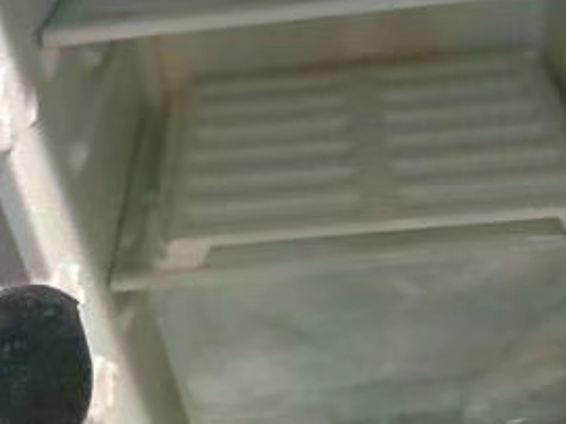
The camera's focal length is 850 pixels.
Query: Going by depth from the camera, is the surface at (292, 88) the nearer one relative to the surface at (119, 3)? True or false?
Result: False
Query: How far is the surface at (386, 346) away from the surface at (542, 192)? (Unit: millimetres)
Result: 164 millimetres
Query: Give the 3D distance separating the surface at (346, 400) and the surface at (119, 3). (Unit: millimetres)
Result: 354 millimetres
